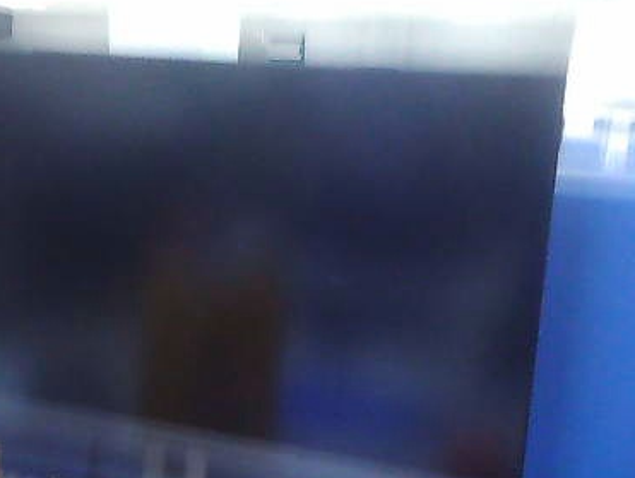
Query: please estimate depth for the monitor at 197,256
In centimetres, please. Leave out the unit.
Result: 60.3
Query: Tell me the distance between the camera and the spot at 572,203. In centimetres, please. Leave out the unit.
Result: 65.9
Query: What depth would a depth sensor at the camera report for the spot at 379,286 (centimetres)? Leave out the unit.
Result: 57.4
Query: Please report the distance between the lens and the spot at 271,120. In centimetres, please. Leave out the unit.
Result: 56.9
